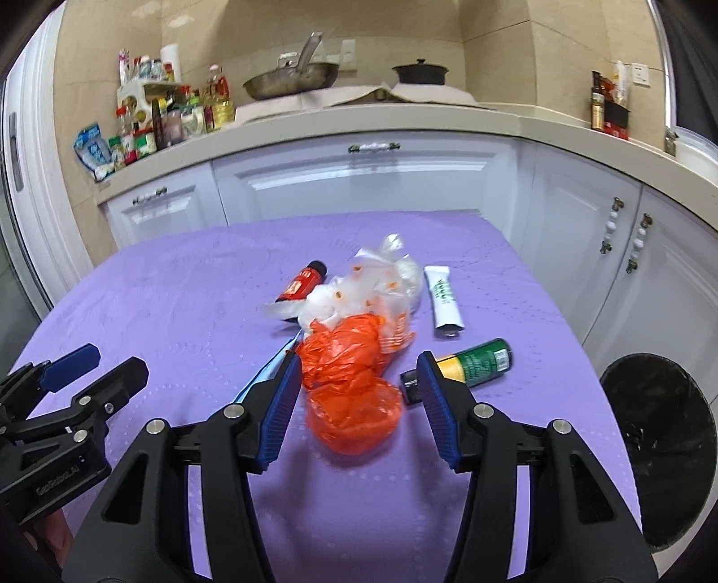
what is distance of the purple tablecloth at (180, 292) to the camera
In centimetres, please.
27.8 cm
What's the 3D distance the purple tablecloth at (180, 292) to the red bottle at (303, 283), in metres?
0.170 m
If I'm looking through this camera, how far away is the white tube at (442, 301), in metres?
0.203 m
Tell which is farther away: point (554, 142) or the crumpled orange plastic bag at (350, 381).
point (554, 142)
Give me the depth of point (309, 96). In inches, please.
23.2 in
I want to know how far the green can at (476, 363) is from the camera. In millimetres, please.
147 mm
